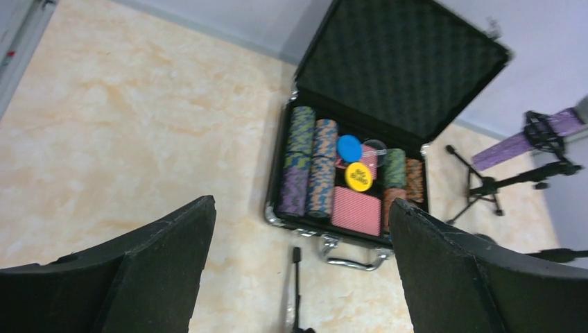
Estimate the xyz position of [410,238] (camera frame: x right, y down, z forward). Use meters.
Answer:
(0.044, 0.029, 0.119)

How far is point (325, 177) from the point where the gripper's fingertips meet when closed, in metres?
0.299

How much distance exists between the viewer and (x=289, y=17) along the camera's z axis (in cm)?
50.5

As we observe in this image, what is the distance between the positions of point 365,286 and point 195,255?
1.314ft

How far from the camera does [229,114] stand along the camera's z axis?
0.466 meters

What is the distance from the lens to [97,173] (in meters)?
0.359

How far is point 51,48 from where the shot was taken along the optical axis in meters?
0.386

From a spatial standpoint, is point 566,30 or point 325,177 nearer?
point 325,177

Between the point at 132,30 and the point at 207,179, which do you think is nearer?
the point at 207,179

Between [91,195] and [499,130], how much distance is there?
92.3cm

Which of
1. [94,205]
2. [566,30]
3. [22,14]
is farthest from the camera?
[566,30]

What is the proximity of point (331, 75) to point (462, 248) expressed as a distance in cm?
43.4

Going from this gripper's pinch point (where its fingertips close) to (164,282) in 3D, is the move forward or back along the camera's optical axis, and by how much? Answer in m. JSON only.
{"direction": "back", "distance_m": 0.052}

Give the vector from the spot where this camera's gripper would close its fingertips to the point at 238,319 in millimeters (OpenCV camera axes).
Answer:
(-76, 171, 222)

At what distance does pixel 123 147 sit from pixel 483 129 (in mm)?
820

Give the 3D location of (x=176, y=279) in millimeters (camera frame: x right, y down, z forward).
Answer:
(-43, 40, 106)

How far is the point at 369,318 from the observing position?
450mm

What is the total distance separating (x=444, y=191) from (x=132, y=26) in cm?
64.0

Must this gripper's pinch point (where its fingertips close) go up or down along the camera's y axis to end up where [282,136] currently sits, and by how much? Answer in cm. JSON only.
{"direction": "up", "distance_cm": 6.5}

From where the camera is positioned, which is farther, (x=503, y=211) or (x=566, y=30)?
(x=503, y=211)

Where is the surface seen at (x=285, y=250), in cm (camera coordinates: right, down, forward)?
(-1.9, 12.0, 43.0)

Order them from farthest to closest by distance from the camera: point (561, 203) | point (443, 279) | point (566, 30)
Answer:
1. point (561, 203)
2. point (566, 30)
3. point (443, 279)

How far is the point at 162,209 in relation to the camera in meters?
0.377

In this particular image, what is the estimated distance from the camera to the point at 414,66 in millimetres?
482

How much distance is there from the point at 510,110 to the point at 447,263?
0.831 metres

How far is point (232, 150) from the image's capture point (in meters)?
0.448

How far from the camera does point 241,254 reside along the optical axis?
401 millimetres
